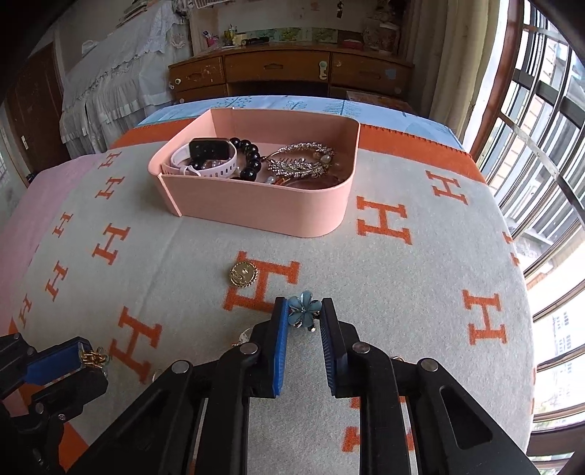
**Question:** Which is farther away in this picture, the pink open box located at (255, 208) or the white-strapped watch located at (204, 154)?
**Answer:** white-strapped watch

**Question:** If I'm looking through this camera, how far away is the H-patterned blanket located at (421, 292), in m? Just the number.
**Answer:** 0.147

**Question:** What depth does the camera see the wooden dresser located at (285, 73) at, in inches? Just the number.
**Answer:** 30.4

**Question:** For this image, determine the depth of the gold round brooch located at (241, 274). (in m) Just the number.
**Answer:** 0.153

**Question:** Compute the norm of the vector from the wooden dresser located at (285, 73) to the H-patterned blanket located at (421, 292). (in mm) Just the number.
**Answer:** 1047

